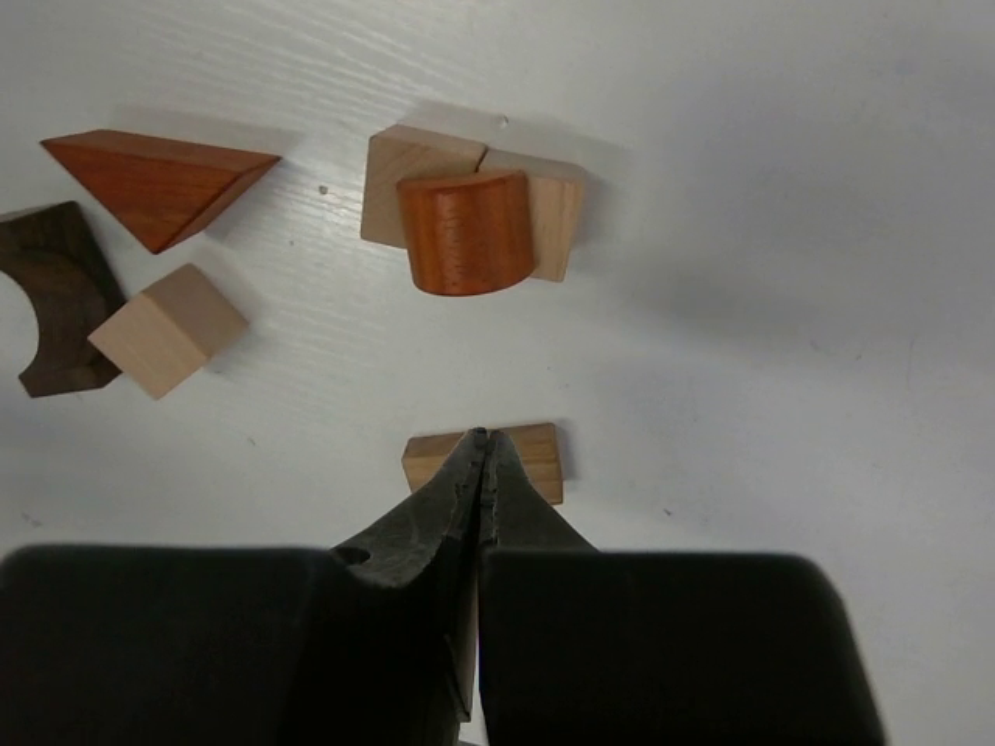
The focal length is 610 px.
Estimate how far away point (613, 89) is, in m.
0.183
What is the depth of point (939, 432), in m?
0.232
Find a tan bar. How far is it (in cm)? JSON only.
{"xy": [537, 454], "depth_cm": 23.1}
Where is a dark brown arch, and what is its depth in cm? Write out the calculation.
Location: (55, 297)
Edge pixels: (48, 205), (80, 390)
Size in pixels = sqrt((80 - 48)^2 + (390 - 205)^2) = 188 px
Physical size ≈ 6.2 cm
Depth = focal length * physical size / size in pixels = 610 * 6.2 / 188 = 20.1 cm
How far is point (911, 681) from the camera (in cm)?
29.8
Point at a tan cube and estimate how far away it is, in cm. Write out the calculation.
Location: (165, 330)
Edge pixels: (124, 373), (218, 290)
Size in pixels = sqrt((218 - 124)^2 + (373 - 290)^2) = 125 px
Physical size ≈ 4.2 cm
Depth = focal length * physical size / size in pixels = 610 * 4.2 / 125 = 20.5 cm
